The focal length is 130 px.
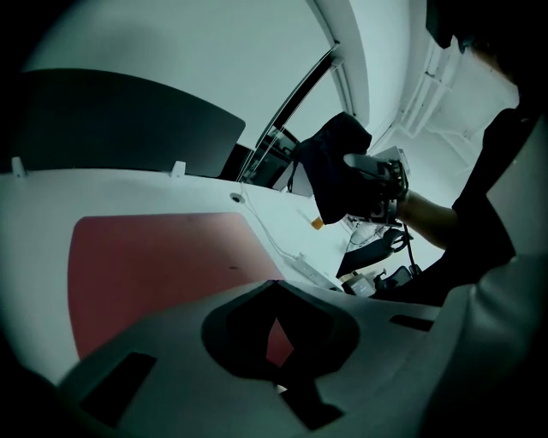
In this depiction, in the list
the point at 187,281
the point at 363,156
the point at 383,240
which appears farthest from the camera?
the point at 383,240

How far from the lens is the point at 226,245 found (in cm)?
30.6

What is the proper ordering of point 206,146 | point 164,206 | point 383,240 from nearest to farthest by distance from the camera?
point 164,206
point 206,146
point 383,240

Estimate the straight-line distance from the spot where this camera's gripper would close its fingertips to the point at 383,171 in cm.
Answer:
20.2

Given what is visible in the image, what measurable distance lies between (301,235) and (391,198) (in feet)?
1.421

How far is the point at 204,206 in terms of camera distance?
1.156 feet

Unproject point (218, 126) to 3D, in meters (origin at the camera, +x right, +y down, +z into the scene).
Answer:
(-0.167, -0.281, 0.322)

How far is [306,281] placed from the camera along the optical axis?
385 mm

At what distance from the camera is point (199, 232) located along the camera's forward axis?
283mm

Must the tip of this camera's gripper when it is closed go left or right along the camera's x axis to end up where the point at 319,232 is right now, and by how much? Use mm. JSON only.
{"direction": "right", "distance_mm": 266}

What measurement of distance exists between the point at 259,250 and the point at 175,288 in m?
0.233

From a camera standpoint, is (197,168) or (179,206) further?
(197,168)

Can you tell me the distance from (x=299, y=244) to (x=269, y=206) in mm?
219

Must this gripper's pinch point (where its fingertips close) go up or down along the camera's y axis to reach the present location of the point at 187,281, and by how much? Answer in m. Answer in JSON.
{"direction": "down", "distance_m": 0.058}

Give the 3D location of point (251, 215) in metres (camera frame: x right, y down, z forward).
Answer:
(-0.084, -0.016, 0.467)

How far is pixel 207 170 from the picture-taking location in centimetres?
42.2

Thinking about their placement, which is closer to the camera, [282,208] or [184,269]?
[184,269]

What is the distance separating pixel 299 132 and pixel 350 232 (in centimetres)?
116.6

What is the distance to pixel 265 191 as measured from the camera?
70.0 cm

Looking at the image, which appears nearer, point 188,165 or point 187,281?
point 187,281

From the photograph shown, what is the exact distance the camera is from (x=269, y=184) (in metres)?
1.243

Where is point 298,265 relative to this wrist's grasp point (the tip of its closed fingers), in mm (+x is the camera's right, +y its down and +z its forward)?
(68, 93, 282)

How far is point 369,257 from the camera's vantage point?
617 mm

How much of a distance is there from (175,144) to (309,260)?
1.745ft

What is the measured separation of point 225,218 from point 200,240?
0.383 ft

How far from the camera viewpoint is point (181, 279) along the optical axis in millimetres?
190

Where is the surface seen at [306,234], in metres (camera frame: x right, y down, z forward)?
(0.161, 0.076, 0.624)
